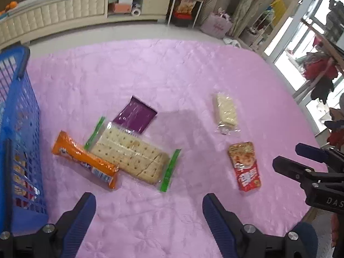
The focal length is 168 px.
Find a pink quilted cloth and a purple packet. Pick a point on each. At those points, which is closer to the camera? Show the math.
Pink quilted cloth: pixel (151, 234), depth ≈ 20.6 cm
Purple packet: pixel (135, 114), depth ≈ 27.2 cm
Comparison: 20.6 < 27.2
Closer to the camera: pink quilted cloth
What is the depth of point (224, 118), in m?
0.292
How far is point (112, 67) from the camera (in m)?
0.321
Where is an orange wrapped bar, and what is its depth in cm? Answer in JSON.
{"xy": [85, 160], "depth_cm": 21.8}
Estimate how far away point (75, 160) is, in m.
0.225
